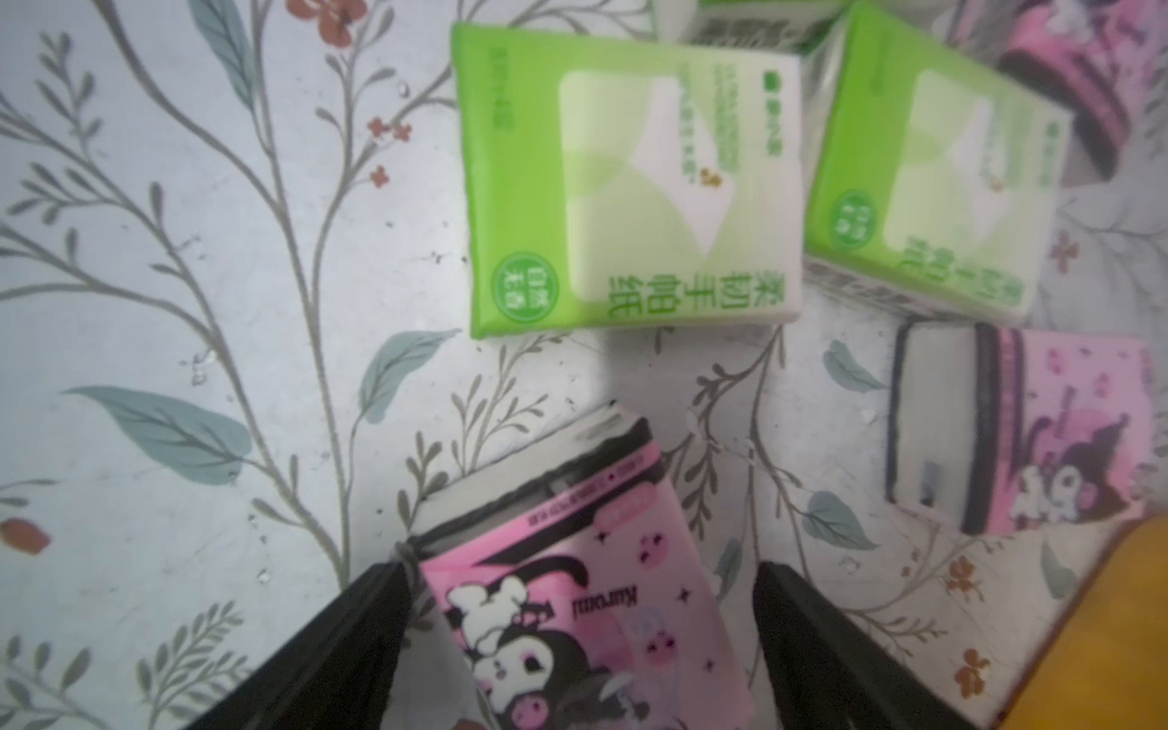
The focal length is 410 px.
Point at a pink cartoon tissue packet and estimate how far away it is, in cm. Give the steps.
Pixel: (566, 576)
Opposite edges: (459, 647), (698, 557)
Apparent span = sqrt((698 - 459)**2 + (647 - 557)**2) = 255 px
Physical span ~ 5.0 cm
Distance from the camera = focal length * physical span / apparent span = 410 * 5.0 / 255 = 8.0 cm
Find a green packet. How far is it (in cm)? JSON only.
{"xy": [634, 148], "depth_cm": 7.9}
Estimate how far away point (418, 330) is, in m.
0.098
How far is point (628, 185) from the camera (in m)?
0.079
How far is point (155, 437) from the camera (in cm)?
8.7
